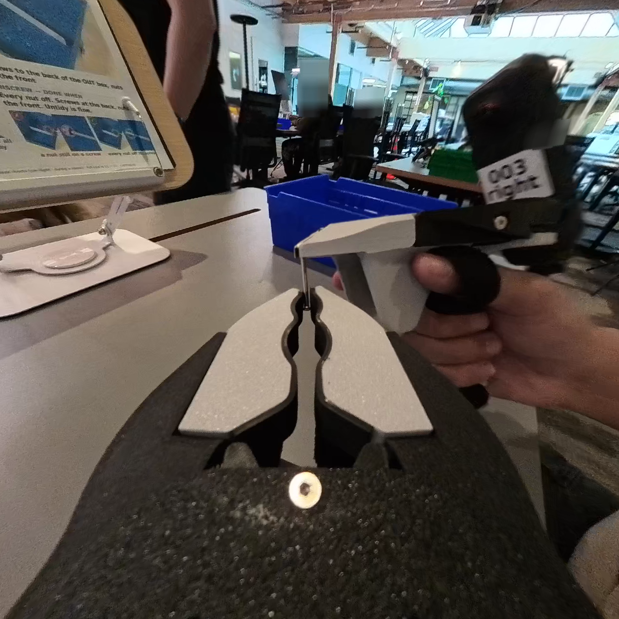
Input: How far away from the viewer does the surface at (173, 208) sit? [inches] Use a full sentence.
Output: Along the camera's viewing axis, the surface at (173, 208) is 23.9 inches out.
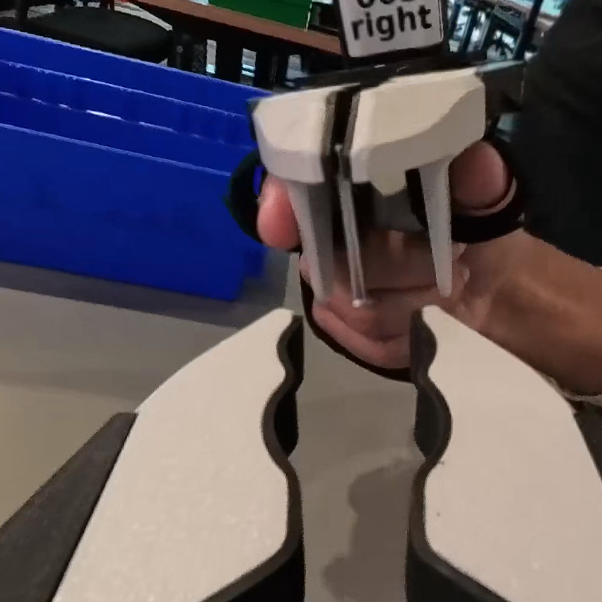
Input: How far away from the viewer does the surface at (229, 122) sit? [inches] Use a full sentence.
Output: Along the camera's viewing axis, the surface at (229, 122) is 21.8 inches out.
